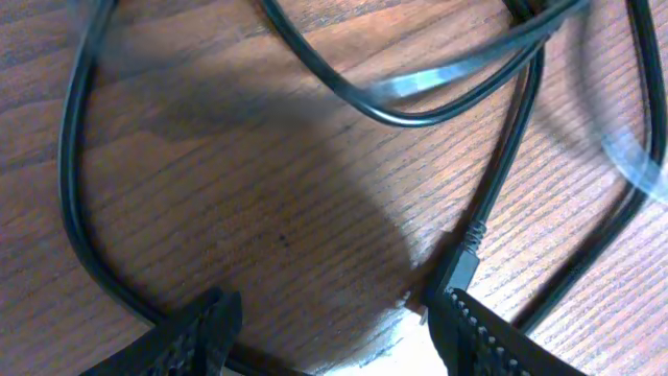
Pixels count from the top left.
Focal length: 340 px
> What's the left-right separation from the fingertips to the plug at (458, 260)? No need to be exact.
4 centimetres to the right or so.
> What's the depth to the plug at (458, 260)? No need to be exact.
It's 11 centimetres away.
